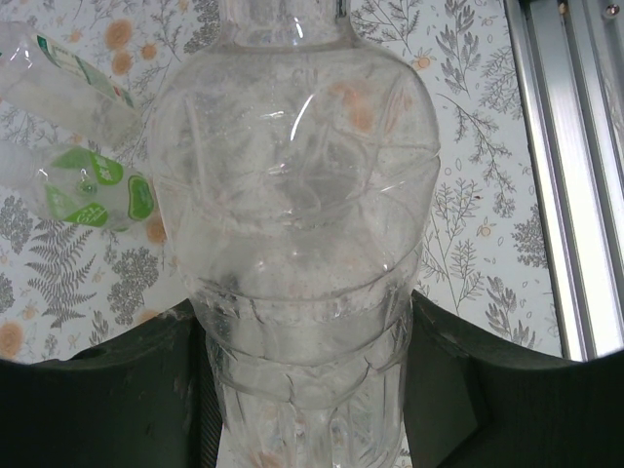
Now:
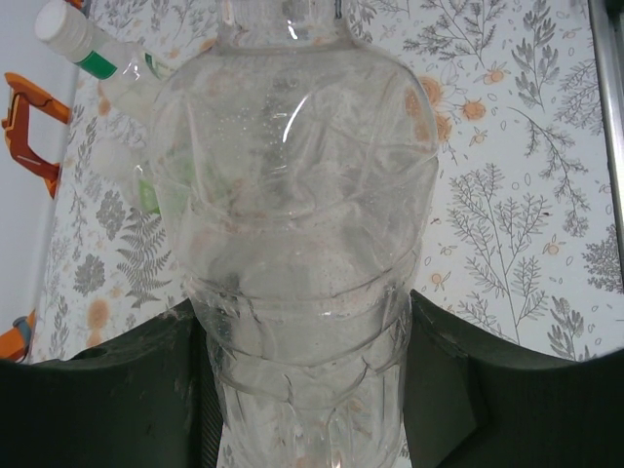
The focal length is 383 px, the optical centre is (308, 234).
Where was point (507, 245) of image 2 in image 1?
[444, 230]
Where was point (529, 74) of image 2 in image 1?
[454, 60]
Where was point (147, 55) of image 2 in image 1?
[40, 38]
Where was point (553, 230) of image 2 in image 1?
[484, 213]
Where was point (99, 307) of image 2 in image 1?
[11, 331]
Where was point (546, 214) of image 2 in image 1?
[477, 197]
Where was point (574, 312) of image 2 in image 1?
[507, 289]
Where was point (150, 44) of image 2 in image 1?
[44, 25]
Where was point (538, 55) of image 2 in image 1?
[461, 41]
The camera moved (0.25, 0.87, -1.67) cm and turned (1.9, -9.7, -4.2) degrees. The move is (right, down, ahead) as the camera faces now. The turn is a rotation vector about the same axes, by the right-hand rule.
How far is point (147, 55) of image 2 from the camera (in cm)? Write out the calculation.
Same point in image 1: (40, 38)
Lens distortion: small
Without the rotation = (40, 38) rotated by (-1.9, 9.7, 4.2) degrees = (143, 56)
Shift in x = 143 − 147 = -4 px, too small to triangulate
Depth by eye ≈ 38.8 cm
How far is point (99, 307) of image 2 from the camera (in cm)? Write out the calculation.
Same point in image 1: (11, 331)
Lens distortion: small
Without the rotation = (11, 331) rotated by (-1.9, 9.7, 4.2) degrees = (96, 316)
Shift in y = 316 − 307 = 9 px, too small to triangulate
Depth by eye ≈ 51.2 cm
